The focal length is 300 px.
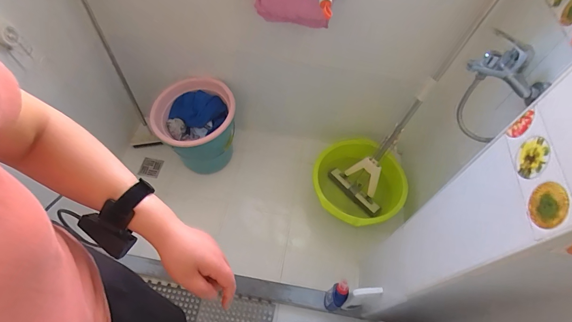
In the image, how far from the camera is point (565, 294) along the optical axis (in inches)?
24.05

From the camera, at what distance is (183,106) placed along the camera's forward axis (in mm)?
1379

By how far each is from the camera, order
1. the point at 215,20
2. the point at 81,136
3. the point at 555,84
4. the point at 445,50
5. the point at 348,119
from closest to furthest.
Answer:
the point at 81,136
the point at 555,84
the point at 445,50
the point at 215,20
the point at 348,119

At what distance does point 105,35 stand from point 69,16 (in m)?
0.13

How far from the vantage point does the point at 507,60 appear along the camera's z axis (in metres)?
0.72

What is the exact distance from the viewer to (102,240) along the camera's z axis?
391 millimetres

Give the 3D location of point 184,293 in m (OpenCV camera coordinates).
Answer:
(-0.409, 0.533, 1.213)

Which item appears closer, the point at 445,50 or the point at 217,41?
the point at 445,50

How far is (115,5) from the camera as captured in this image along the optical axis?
1.16 meters

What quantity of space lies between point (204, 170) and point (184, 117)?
260 millimetres

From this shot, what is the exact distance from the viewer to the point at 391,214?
117.2cm

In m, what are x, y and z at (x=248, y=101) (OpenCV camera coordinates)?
(-0.199, -0.314, 1.579)

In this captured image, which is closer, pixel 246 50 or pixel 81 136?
pixel 81 136

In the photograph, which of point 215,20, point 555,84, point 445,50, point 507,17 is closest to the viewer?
point 555,84

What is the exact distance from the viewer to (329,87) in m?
1.37

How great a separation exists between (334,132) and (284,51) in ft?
1.54

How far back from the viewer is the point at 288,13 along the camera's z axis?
964 millimetres

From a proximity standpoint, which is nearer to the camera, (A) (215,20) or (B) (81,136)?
(B) (81,136)

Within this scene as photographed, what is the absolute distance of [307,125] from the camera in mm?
1581

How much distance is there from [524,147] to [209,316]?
1178 millimetres

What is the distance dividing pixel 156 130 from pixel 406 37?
3.451 ft

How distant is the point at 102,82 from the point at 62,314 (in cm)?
127.7

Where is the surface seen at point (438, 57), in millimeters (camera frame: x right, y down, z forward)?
(538, -363, 1059)
